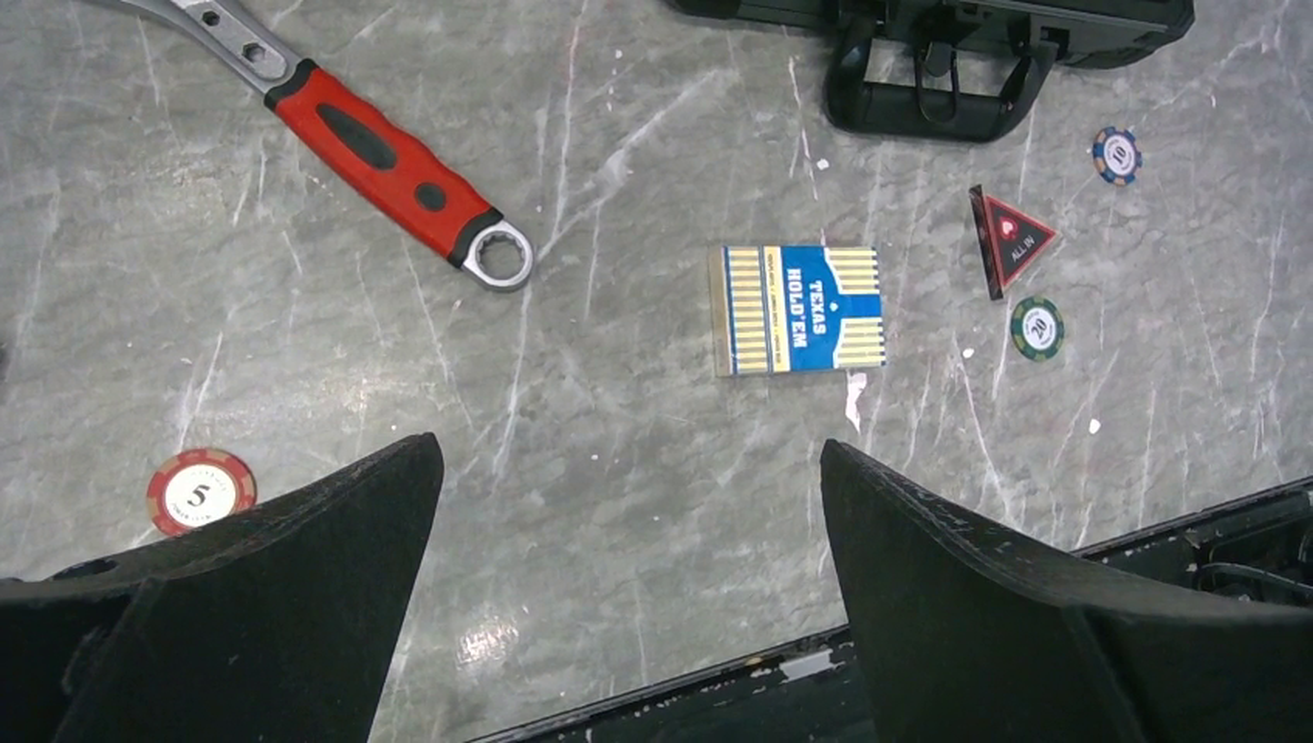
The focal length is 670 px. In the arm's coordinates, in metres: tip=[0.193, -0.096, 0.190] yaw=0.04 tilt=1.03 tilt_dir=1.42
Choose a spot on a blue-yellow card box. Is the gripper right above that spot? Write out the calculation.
Blue-yellow card box: at (801, 308)
Going straight down, the gripper lands at: (526, 449)
Gap right in the image ≈ 0.135 m
Gap up in the image ≈ 0.075 m
Image right, in the arm's axes = (cos(yaw), sin(yaw)) = (cos(0.04), sin(0.04)) = (0.999, 0.040)
Image up, in the arm's axes = (-sin(yaw), cos(yaw)) = (-0.040, 0.999)
Move = gap right * image right + gap up * image up = 0.135 * (0.999, 0.040) + 0.075 * (-0.040, 0.999) = (0.132, 0.080) m
Goal = tip + move = (0.193, -0.096) + (0.132, 0.080) = (0.325, -0.016) m
Distance to move = sqrt(0.132^2 + 0.080^2) = 0.154 m
Lined up (within 0.02 m)? 0.154 >= 0.02, so no
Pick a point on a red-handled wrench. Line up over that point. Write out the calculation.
Red-handled wrench: at (386, 155)
Going straight down, the gripper lands at: (526, 449)
Gap right in the image ≈ -0.069 m
Gap up in the image ≈ 0.130 m
Image right, in the arm's axes = (cos(yaw), sin(yaw)) = (cos(0.04), sin(0.04)) = (0.999, 0.040)
Image up, in the arm's axes = (-sin(yaw), cos(yaw)) = (-0.040, 0.999)
Move = gap right * image right + gap up * image up = -0.069 * (0.999, 0.040) + 0.130 * (-0.040, 0.999) = (-0.074, 0.127) m
Goal = tip + move = (0.193, -0.096) + (-0.074, 0.127) = (0.119, 0.031) m
Distance to move = sqrt((-0.074)^2 + 0.127^2) = 0.147 m
Lined up before the move (within 0.02 m)? 0.147 >= 0.02, so no
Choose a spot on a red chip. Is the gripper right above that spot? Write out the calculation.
Red chip: at (202, 488)
Going straight down, the gripper lands at: (526, 449)
Gap right in the image ≈ -0.136 m
Gap up in the image ≈ -0.019 m
Image right, in the arm's axes = (cos(yaw), sin(yaw)) = (cos(0.04), sin(0.04)) = (0.999, 0.040)
Image up, in the arm's axes = (-sin(yaw), cos(yaw)) = (-0.040, 0.999)
Move = gap right * image right + gap up * image up = -0.136 * (0.999, 0.040) + (-0.019) * (-0.040, 0.999) = (-0.135, -0.024) m
Goal = tip + move = (0.193, -0.096) + (-0.135, -0.024) = (0.058, -0.120) m
Distance to move = sqrt((-0.135)^2 + (-0.024)^2) = 0.137 m
Lined up (within 0.02 m)? 0.137 >= 0.02, so no
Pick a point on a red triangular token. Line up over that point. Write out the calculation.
Red triangular token: at (1010, 237)
Going straight down, the gripper lands at: (526, 449)
Gap right in the image ≈ 0.284 m
Gap up in the image ≈ 0.132 m
Image right, in the arm's axes = (cos(yaw), sin(yaw)) = (cos(0.04), sin(0.04)) = (0.999, 0.040)
Image up, in the arm's axes = (-sin(yaw), cos(yaw)) = (-0.040, 0.999)
Move = gap right * image right + gap up * image up = 0.284 * (0.999, 0.040) + 0.132 * (-0.040, 0.999) = (0.278, 0.143) m
Goal = tip + move = (0.193, -0.096) + (0.278, 0.143) = (0.471, 0.047) m
Distance to move = sqrt(0.278^2 + 0.143^2) = 0.313 m
Lined up before the move (within 0.02 m)? 0.313 >= 0.02, so no
